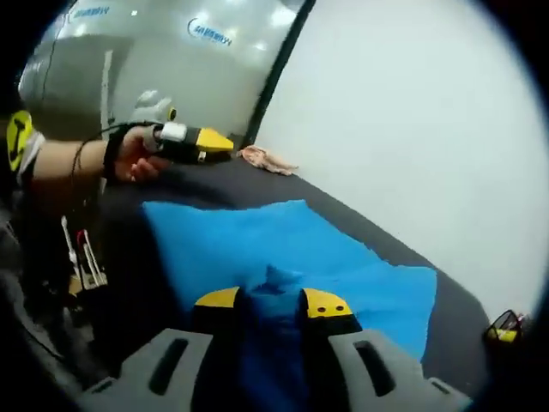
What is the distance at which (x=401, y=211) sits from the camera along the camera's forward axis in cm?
52.0

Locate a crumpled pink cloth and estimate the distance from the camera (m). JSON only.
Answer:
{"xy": [266, 159], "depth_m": 0.637}

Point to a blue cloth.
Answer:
(326, 257)

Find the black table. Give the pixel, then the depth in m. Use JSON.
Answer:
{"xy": [214, 184], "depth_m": 0.352}

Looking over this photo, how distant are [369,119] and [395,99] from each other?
0.485ft

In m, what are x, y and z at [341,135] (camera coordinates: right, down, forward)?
(0.277, -0.283, 0.659)

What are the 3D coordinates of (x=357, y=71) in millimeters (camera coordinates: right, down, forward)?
(364, -579, 564)

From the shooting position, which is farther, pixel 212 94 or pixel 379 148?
pixel 212 94

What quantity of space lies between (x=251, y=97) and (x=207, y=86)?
0.905ft

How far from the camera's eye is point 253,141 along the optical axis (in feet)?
3.232

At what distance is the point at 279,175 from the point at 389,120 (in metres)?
0.482

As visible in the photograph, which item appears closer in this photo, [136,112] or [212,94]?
[136,112]

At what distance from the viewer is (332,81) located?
651 millimetres

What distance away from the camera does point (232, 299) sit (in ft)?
0.277

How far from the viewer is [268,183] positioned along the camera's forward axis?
51.5 centimetres

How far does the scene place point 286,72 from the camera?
31.99 inches

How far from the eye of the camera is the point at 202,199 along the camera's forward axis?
27.4cm

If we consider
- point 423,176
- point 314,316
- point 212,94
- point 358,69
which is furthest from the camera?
point 212,94

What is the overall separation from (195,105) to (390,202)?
3.003 feet

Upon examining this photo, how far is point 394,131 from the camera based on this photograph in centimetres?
51.4
